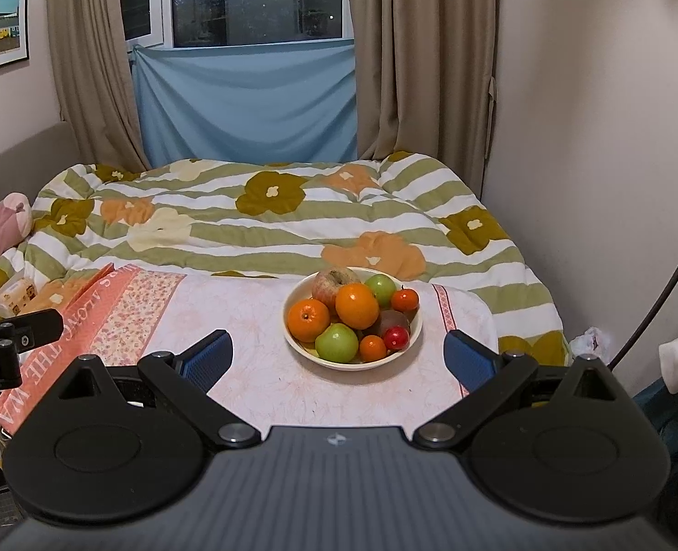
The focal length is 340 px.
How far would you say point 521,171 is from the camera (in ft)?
3.845

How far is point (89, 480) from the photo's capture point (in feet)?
0.119

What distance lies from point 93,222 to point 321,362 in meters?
1.095

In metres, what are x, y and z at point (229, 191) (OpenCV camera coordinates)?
(-0.407, -0.307, 1.193)

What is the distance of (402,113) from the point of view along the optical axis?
1.239 meters

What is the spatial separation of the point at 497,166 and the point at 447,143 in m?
0.260

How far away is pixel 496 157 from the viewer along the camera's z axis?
1365 mm

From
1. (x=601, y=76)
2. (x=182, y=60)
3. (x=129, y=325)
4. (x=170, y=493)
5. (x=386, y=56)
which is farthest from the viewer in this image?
(x=182, y=60)

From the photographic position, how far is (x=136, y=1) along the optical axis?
3.465 feet

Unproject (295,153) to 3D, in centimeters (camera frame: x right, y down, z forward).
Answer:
(-21.7, -61.2, 163.1)

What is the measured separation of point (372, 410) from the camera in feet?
1.277

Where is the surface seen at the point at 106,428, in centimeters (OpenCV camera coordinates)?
(-4.4, 3.1, 5.0)

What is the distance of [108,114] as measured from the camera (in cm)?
126.0

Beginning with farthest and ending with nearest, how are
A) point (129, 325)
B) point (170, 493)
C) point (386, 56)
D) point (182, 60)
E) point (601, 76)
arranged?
point (182, 60) → point (386, 56) → point (601, 76) → point (129, 325) → point (170, 493)

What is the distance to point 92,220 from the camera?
100.1cm

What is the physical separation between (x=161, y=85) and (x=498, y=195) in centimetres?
173.1

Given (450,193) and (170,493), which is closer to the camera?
(170,493)

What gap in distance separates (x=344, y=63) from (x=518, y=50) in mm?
801

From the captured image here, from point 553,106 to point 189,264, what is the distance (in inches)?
50.68

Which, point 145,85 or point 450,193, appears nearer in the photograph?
point 450,193

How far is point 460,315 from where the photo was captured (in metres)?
0.509

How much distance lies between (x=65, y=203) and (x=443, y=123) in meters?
1.672

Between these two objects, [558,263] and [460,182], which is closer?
[558,263]
